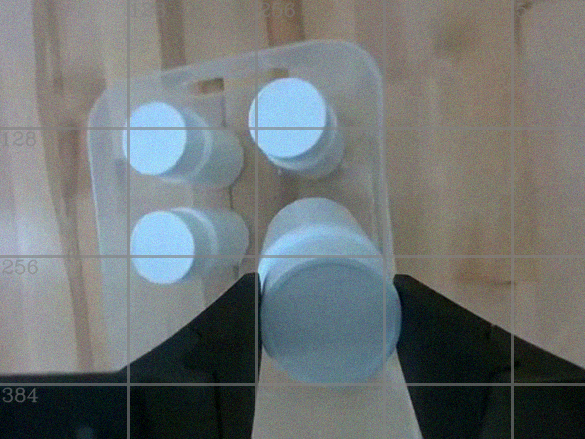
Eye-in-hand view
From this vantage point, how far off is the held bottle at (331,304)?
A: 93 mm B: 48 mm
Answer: A
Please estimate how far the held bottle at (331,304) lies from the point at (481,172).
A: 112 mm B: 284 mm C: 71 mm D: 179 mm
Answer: D
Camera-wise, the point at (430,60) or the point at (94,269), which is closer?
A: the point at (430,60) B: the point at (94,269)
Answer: A
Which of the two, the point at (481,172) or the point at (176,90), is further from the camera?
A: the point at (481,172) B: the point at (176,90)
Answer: B
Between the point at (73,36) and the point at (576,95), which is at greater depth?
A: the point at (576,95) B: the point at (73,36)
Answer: B
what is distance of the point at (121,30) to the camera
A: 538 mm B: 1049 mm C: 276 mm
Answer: C
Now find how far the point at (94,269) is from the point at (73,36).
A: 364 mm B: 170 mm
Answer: B
